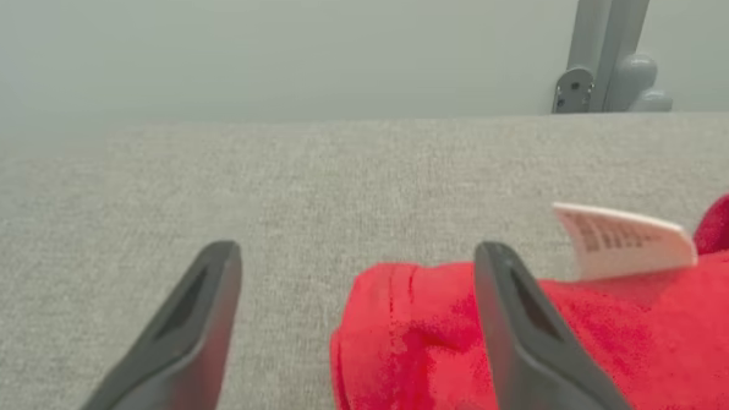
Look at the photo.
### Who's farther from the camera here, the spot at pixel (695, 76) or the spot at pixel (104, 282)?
My answer is the spot at pixel (695, 76).

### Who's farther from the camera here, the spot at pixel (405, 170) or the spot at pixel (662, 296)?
My answer is the spot at pixel (405, 170).

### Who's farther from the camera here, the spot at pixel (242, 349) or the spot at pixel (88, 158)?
My answer is the spot at pixel (88, 158).

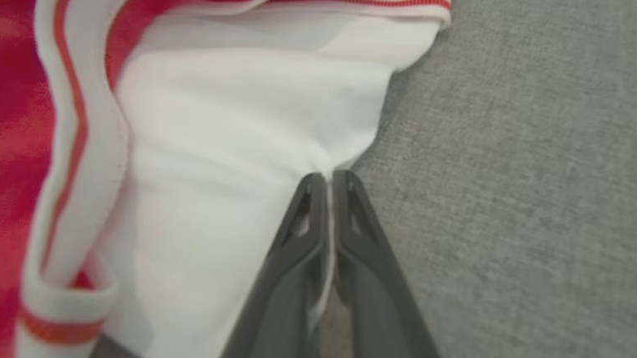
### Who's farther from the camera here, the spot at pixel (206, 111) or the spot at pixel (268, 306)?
My answer is the spot at pixel (206, 111).

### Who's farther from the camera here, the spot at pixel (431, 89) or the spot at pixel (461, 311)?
My answer is the spot at pixel (431, 89).

